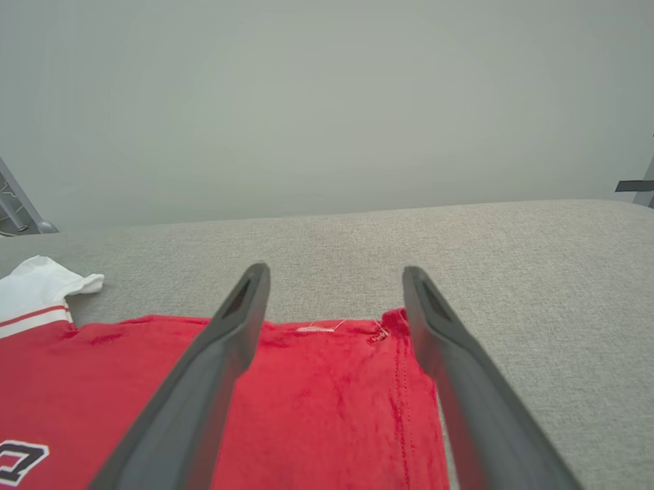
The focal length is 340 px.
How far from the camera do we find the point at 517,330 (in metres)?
0.221

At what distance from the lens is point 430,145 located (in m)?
0.478

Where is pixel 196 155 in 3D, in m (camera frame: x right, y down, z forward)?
(-0.213, -0.147, 0.543)

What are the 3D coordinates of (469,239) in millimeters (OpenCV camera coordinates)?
(130, -5, 305)

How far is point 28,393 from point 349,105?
44.5 centimetres

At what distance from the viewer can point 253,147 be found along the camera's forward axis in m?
0.518

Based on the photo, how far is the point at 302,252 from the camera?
0.306 metres

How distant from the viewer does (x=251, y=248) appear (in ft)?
1.052

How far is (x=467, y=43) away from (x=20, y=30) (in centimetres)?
62.2

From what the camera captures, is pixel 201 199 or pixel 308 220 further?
pixel 201 199

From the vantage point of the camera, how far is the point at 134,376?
0.690ft

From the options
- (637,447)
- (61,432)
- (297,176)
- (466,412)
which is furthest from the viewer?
(297,176)

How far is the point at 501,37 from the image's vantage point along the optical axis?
389 millimetres

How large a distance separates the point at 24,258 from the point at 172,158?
26.5cm

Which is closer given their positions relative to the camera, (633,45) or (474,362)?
(474,362)

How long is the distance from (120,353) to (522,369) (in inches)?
10.14

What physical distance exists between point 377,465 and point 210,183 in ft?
1.687

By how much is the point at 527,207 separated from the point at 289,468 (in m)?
0.329

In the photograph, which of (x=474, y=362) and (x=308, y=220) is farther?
(x=308, y=220)

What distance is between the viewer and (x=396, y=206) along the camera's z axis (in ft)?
1.782

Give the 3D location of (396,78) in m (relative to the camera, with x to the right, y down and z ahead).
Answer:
(0.090, -0.216, 0.432)

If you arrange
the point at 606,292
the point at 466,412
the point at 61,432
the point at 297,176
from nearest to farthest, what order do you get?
the point at 466,412 < the point at 61,432 < the point at 606,292 < the point at 297,176

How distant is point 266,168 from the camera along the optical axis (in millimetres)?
538
